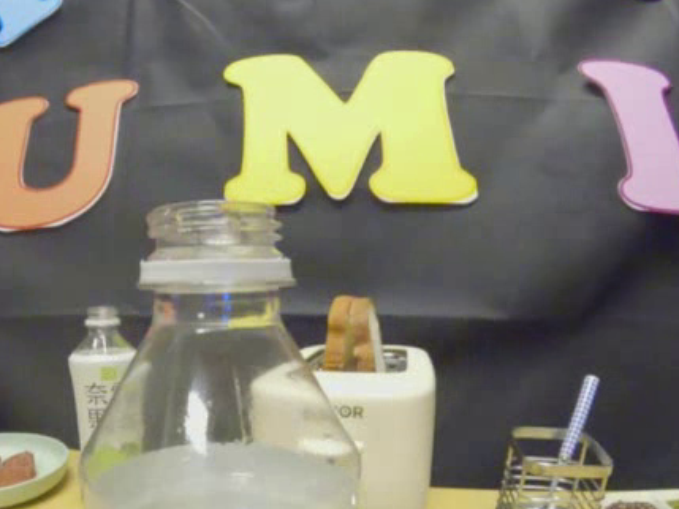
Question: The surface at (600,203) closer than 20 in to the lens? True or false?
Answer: False

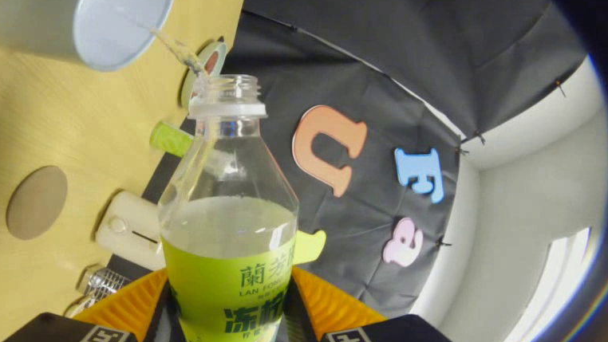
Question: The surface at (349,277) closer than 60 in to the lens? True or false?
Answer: True

